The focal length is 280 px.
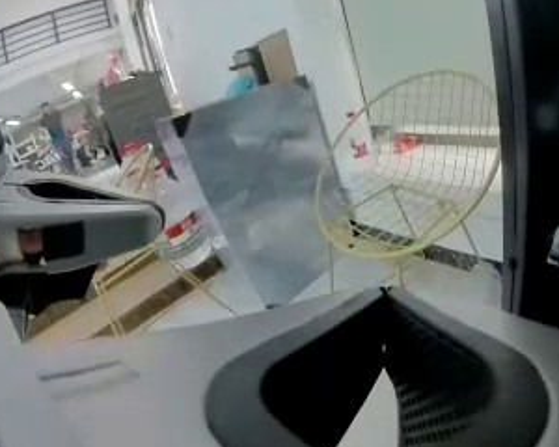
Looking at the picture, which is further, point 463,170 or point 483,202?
point 463,170

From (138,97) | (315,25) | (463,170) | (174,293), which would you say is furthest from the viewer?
(138,97)

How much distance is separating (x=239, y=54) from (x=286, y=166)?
552 millimetres

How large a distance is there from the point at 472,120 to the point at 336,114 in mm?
530

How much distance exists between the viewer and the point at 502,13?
0.14 m

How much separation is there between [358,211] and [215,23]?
1.25 meters

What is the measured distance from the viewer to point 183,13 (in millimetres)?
1630

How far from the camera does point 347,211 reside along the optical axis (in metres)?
1.18

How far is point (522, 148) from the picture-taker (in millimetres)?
188

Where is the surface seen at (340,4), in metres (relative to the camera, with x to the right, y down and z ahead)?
(0.177, -0.846, 0.877)

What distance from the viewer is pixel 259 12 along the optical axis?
0.99m

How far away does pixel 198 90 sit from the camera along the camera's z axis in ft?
6.54

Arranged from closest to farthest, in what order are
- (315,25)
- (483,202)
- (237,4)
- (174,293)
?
1. (483,202)
2. (315,25)
3. (237,4)
4. (174,293)

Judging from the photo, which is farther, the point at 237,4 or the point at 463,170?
the point at 237,4

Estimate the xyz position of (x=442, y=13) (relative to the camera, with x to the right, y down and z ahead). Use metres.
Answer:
(0.442, -0.616, 0.575)

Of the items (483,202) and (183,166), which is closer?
(483,202)

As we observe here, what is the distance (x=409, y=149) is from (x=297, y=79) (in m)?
0.53

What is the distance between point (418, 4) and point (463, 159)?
0.56m

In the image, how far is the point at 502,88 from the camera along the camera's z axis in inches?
6.83

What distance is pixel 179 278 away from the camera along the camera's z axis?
1499mm

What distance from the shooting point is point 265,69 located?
3.586 feet

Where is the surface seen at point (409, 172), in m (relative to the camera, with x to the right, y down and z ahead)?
(0.422, -0.161, 0.854)

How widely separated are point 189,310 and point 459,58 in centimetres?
154.2
